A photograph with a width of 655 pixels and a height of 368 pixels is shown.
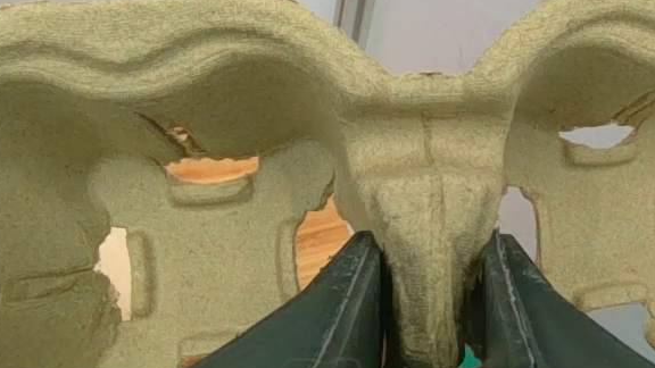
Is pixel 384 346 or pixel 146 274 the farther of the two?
pixel 146 274

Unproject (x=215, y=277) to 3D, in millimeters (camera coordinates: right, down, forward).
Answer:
(-24, 21, 168)

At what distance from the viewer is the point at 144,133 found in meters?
0.154

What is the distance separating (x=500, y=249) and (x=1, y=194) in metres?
0.097

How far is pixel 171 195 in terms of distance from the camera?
0.169 meters

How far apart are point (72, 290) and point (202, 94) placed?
5.7cm

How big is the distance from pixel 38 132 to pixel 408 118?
0.074m

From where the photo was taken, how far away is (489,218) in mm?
126

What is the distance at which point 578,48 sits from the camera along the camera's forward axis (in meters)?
0.130

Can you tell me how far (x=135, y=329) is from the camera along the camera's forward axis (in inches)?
6.66

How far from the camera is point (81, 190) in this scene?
16.6 cm

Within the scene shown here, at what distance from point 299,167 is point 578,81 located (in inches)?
2.52

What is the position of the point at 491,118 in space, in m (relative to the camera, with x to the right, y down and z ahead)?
(0.030, -0.012, 0.128)

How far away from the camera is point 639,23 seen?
0.421 ft

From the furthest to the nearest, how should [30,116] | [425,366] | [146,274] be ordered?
[146,274] → [30,116] → [425,366]

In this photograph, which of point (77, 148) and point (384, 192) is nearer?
point (384, 192)

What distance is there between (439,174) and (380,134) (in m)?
0.013

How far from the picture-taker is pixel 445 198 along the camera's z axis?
123 mm

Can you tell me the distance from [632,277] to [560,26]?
0.076 metres

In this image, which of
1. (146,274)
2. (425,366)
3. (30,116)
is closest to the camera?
(425,366)

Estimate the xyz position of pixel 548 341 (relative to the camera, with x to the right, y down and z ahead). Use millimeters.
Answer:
(27, 19, 86)

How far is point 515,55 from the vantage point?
4.95 inches
